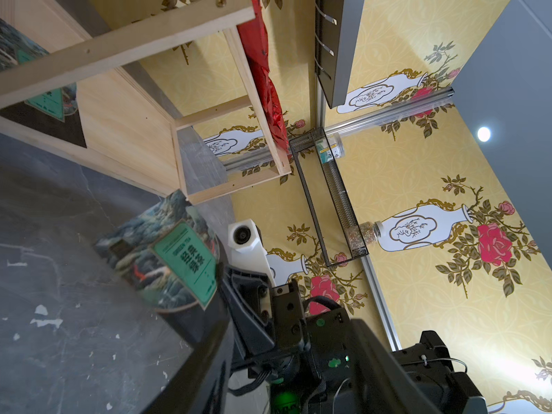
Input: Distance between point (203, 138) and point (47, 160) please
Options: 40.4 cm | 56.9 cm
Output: 56.9 cm
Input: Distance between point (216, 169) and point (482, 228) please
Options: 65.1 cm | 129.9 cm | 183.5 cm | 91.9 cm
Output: 91.9 cm
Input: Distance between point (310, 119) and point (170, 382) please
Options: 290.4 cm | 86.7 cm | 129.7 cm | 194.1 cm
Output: 86.7 cm
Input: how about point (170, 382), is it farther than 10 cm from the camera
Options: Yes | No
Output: No
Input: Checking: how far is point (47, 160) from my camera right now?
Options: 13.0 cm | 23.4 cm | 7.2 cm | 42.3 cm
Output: 23.4 cm
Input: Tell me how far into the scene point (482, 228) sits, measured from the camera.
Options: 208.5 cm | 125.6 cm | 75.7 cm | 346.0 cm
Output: 75.7 cm
